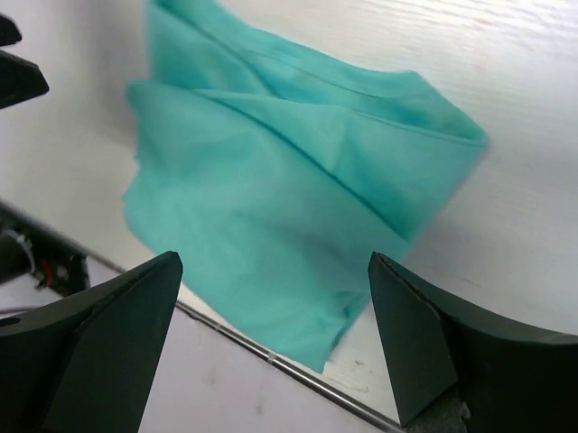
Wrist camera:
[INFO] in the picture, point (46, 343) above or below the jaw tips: below
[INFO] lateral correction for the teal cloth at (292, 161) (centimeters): right: 0.8
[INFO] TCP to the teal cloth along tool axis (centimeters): 8.5
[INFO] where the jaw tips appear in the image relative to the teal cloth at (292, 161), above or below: below
